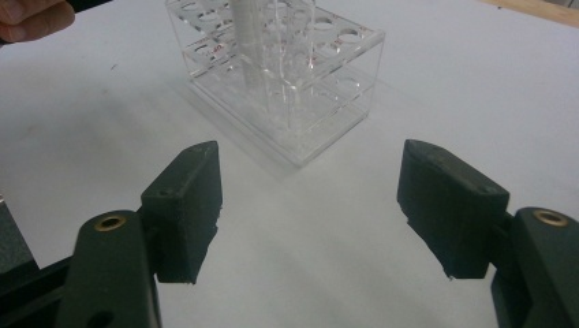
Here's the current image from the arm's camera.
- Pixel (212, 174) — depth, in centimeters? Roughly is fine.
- 9 centimeters
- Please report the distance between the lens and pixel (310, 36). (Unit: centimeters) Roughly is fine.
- 20 centimeters
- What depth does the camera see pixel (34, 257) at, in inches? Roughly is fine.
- 7 inches
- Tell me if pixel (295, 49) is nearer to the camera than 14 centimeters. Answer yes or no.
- no
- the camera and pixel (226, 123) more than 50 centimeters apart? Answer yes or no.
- no
